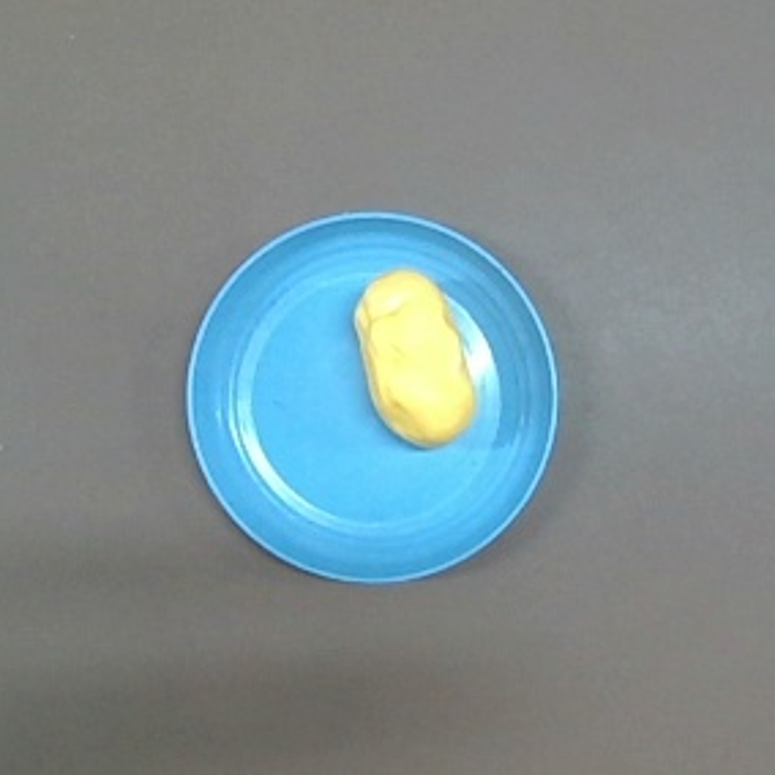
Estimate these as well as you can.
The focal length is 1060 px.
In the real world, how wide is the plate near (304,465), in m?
0.197 m
